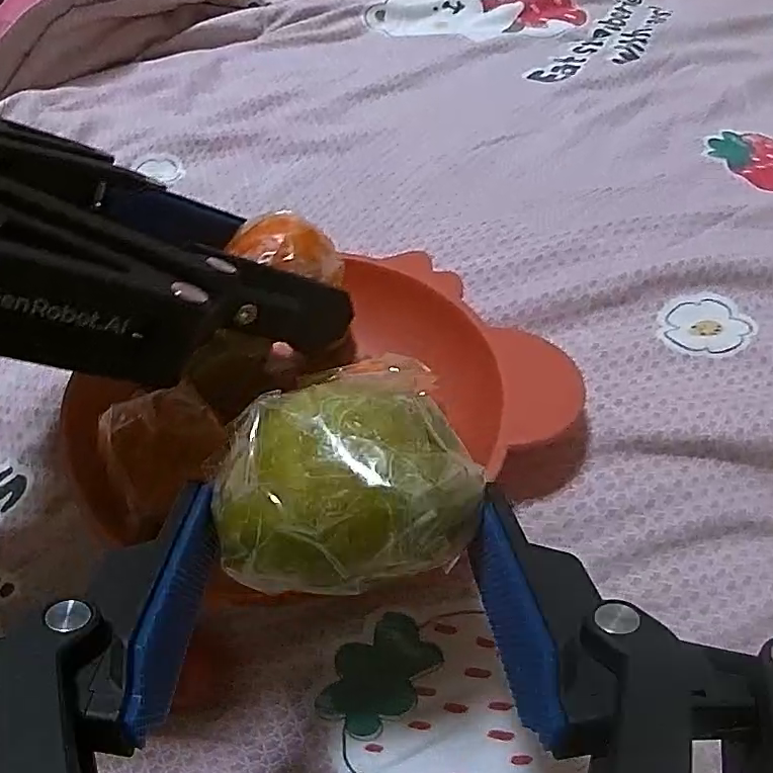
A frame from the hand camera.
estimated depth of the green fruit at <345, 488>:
9.7 centimetres
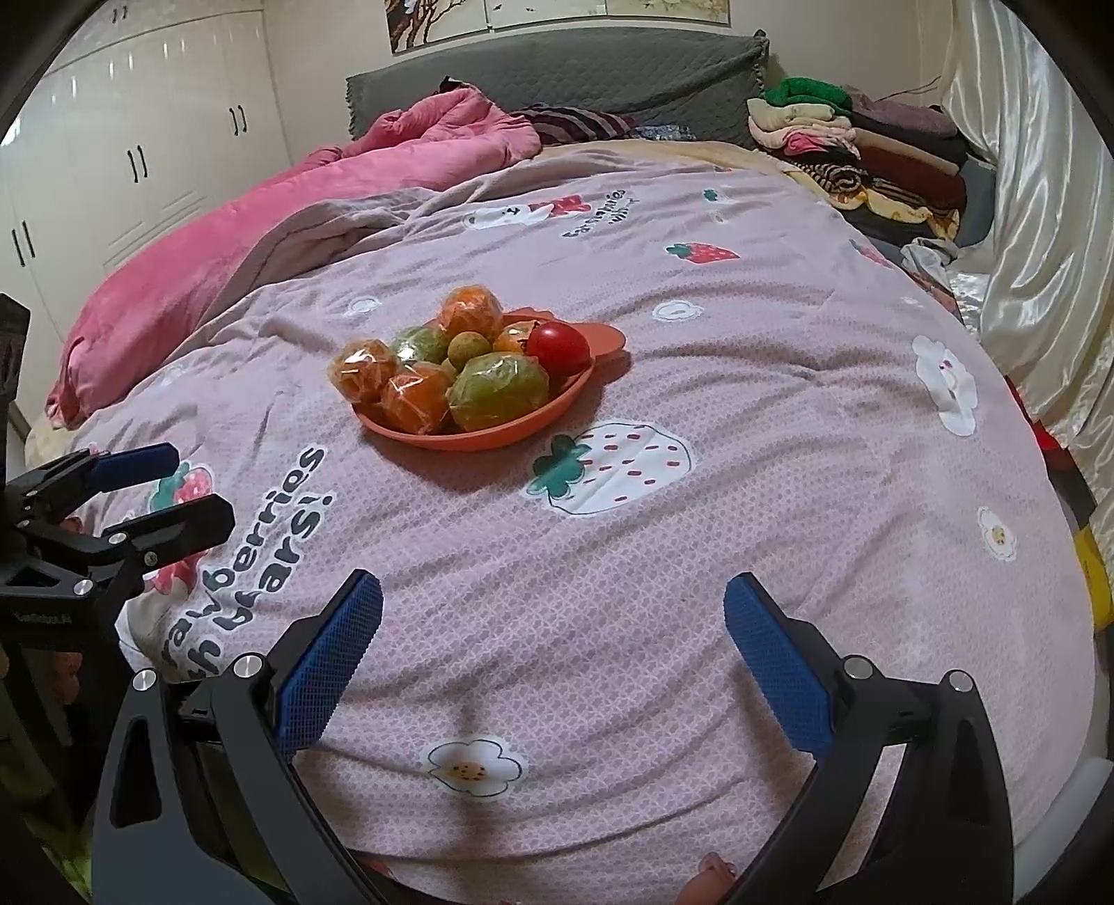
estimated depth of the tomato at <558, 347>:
21.0 centimetres
